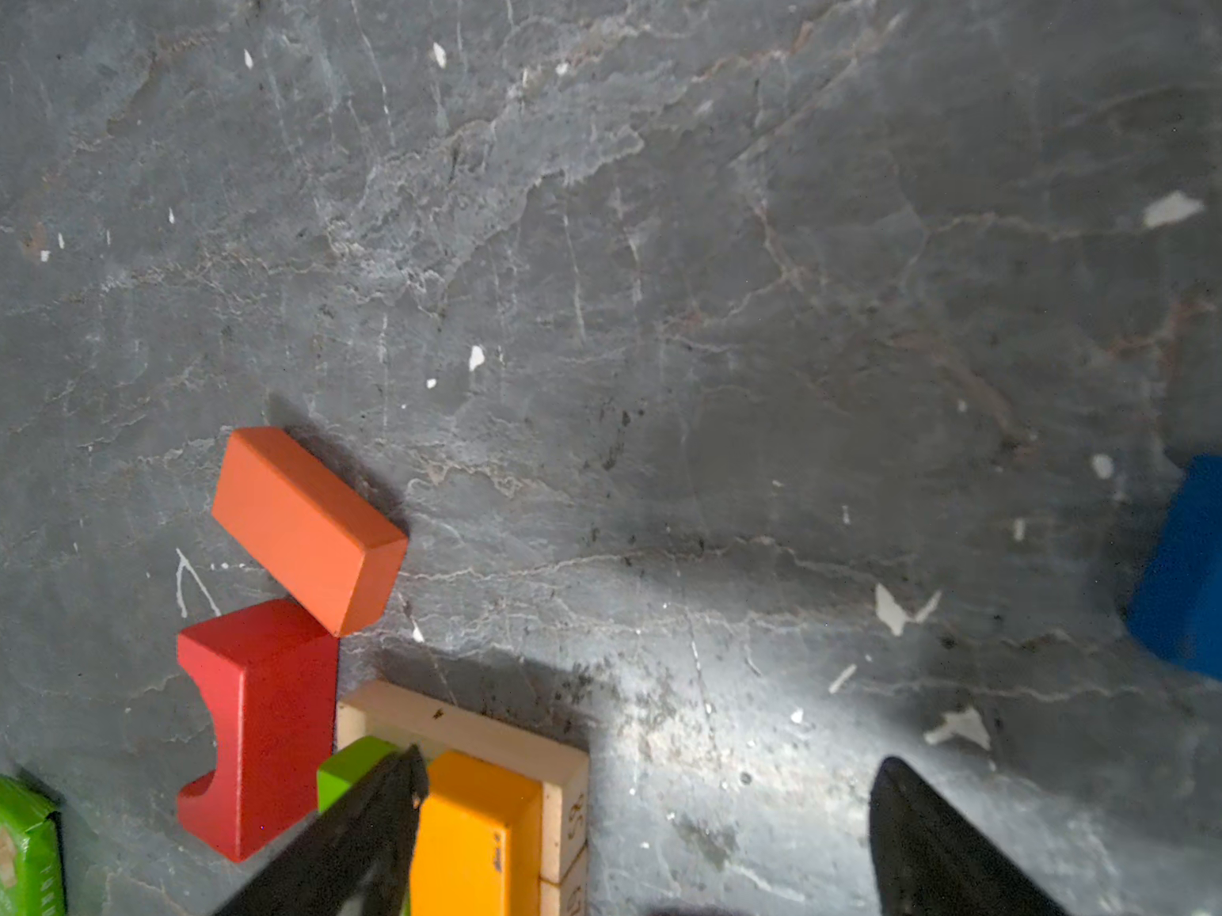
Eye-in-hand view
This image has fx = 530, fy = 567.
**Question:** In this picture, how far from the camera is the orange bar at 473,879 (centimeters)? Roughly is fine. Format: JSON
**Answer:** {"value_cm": 12}

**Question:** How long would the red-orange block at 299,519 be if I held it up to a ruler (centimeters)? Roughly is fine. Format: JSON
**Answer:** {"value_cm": 6}

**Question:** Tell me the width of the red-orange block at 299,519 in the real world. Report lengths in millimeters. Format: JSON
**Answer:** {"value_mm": 32}

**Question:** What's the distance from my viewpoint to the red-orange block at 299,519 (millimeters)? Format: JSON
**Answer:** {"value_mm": 147}

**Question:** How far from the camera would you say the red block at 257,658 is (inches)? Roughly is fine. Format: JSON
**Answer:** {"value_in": 6}

